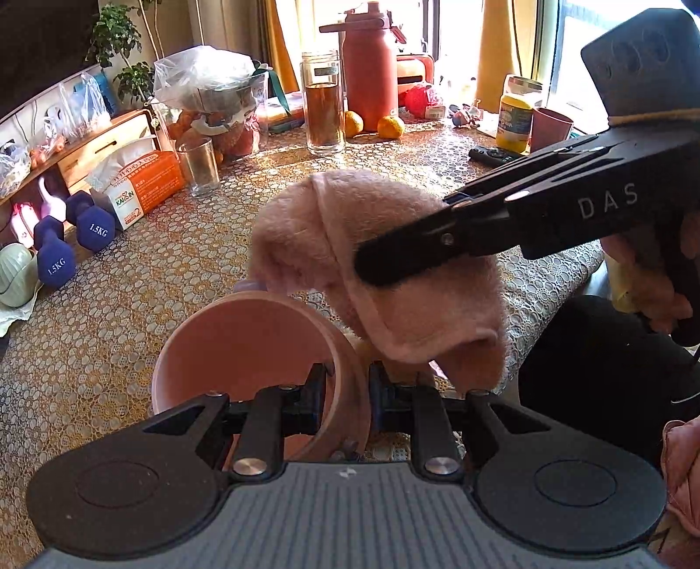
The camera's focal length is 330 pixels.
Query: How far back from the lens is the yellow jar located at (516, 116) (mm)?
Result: 439
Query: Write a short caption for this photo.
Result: Grippers handling a cloth and cup at a cluttered table
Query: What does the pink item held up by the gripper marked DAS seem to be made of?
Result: It seems to be made of soft, fluffy fabric, like a towel.
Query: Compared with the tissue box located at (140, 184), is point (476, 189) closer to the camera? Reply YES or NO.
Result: YES
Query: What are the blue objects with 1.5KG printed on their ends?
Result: They are small dumbbells.
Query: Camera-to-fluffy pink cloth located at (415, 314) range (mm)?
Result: 130
